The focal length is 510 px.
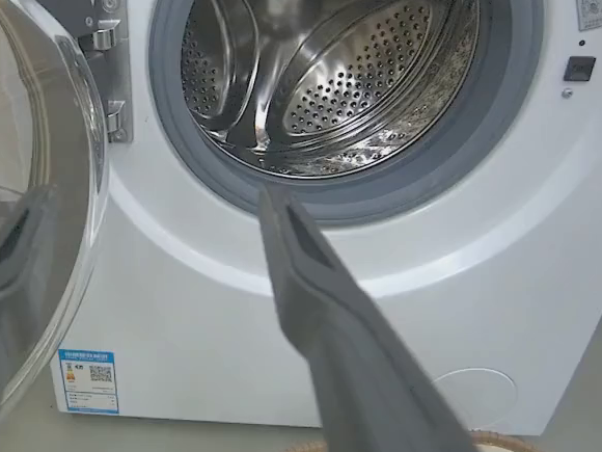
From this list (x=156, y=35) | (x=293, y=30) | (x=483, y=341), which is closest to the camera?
(x=156, y=35)

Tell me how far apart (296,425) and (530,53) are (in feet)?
1.593

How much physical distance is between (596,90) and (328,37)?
0.407 metres

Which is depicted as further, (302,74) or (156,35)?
(302,74)

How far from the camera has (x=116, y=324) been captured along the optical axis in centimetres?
55.4

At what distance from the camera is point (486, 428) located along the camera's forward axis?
69.8 cm

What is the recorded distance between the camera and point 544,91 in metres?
0.496

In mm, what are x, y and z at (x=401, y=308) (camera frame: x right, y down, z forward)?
(99, 84, 582)

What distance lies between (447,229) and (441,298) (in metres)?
0.076

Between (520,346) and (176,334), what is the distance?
0.373 metres

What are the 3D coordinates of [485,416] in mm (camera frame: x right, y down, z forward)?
(209, 222, 689)

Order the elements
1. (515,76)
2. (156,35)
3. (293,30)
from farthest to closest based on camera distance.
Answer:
(293,30) → (515,76) → (156,35)

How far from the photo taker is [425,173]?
52.5 cm

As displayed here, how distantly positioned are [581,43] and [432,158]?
5.99 inches

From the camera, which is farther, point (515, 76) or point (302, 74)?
point (302, 74)

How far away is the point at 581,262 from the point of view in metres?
0.578

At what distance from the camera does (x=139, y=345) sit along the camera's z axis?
0.574m

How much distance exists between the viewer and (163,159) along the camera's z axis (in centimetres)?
47.8

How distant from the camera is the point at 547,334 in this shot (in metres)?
0.626

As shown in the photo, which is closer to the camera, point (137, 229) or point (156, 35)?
point (156, 35)

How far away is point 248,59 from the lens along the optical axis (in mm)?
800

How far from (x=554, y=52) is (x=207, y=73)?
0.489 meters

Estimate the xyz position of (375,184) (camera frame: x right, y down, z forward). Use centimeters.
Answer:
(7.1, -4.2, 54.0)
